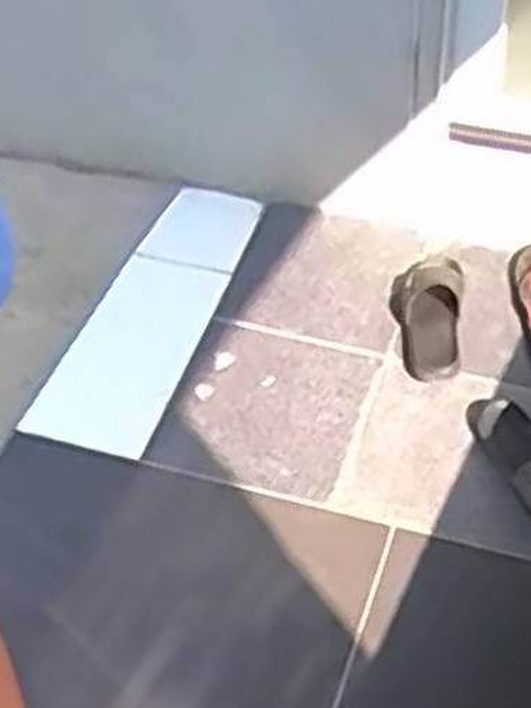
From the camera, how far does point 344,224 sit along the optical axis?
194.5 centimetres

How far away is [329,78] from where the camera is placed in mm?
1804

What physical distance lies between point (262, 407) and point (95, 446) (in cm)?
25.5

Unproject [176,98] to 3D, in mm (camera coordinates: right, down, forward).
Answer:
(-155, -451, 1993)

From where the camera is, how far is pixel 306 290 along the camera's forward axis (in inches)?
71.36

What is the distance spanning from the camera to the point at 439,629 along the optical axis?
1492 millimetres

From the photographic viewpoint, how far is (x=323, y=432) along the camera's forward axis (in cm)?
161.5

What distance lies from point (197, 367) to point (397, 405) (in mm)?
332

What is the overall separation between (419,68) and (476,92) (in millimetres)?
99

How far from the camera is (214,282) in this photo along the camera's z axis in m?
1.863

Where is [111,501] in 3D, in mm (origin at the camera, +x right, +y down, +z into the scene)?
(-224, 216, 1592)

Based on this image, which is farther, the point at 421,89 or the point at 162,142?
the point at 162,142

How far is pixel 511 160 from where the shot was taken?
1.773m

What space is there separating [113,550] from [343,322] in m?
0.512

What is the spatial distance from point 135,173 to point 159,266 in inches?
9.47

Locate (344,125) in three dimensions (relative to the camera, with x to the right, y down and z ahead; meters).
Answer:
(0.132, -0.374, 1.808)

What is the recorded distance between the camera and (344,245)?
190.9 centimetres

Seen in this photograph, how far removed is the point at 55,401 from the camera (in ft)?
5.534

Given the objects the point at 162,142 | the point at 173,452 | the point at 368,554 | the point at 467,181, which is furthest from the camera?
the point at 162,142

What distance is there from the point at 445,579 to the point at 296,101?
2.806 ft

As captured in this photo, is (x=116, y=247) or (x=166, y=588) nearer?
(x=166, y=588)

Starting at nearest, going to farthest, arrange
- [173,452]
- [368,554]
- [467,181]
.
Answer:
[368,554] < [173,452] < [467,181]

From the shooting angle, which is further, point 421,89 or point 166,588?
point 421,89
